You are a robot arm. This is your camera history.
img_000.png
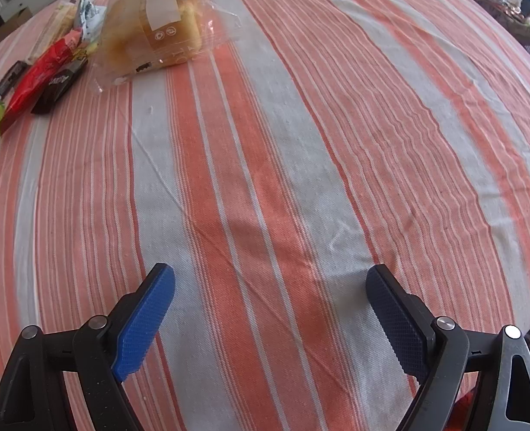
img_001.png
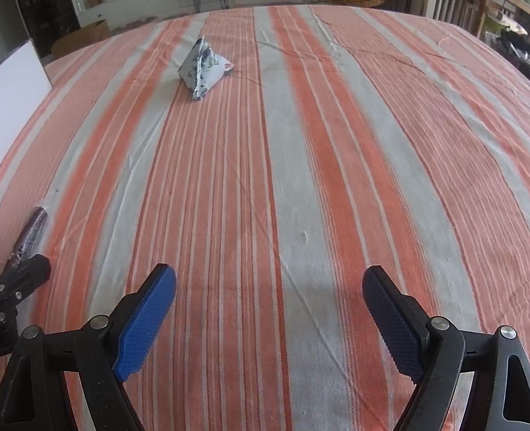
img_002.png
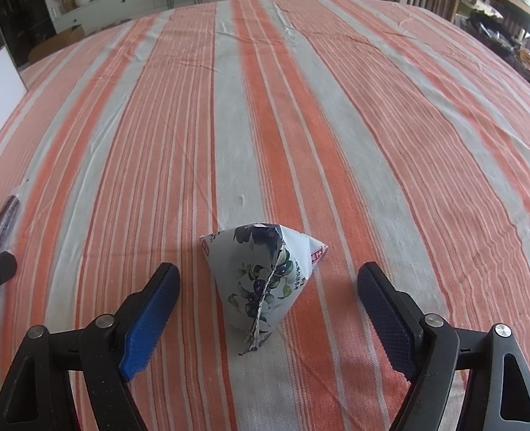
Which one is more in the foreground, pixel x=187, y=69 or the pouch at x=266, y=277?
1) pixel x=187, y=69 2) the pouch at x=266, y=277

2

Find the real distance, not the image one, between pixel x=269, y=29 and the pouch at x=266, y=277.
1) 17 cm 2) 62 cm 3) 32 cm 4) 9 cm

3

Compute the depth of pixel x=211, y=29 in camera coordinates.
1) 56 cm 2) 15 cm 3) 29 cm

3

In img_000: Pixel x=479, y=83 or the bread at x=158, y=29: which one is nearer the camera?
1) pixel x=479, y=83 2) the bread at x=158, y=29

2

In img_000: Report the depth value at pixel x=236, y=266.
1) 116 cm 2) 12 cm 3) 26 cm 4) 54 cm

2

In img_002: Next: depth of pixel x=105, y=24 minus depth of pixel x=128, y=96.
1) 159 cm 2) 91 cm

1

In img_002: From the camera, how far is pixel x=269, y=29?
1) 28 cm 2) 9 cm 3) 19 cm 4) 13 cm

1

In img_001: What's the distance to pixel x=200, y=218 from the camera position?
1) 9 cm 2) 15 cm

2

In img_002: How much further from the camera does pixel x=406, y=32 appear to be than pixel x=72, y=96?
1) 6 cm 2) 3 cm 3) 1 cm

1

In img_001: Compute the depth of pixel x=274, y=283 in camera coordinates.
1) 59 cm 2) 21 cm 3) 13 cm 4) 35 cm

3

